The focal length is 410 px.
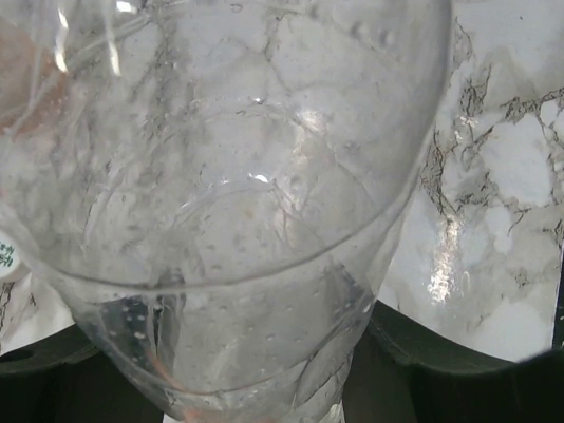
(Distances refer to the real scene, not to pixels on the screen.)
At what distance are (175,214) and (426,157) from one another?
0.504 ft

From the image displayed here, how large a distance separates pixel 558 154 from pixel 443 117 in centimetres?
6.9

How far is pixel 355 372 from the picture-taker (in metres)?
0.107

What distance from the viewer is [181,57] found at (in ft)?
0.945

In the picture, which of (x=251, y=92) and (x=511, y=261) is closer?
(x=511, y=261)

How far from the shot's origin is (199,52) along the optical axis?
288 millimetres

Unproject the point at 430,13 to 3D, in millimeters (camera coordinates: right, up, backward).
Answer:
(102, 136, -288)

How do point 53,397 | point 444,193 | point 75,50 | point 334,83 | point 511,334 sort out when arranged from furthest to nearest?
point 75,50 > point 334,83 > point 444,193 > point 511,334 > point 53,397

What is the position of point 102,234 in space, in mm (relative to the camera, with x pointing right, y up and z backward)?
(-109, -14, -248)

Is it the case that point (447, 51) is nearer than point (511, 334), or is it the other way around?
point (511, 334)

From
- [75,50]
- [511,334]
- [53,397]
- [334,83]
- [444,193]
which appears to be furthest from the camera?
[75,50]

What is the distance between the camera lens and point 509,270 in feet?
0.745

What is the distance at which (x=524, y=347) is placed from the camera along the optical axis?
214 mm

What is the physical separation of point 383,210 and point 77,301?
0.622ft

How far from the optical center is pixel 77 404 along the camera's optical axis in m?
0.067

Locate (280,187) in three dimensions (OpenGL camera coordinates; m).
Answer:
(-0.001, 0.014, -0.246)

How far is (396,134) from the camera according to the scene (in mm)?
263

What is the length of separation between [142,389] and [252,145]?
0.590 feet

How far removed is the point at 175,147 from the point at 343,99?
0.367ft

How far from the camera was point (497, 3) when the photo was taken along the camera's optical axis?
0.281 meters

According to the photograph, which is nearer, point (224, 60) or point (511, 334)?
point (511, 334)

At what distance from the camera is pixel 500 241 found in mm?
232
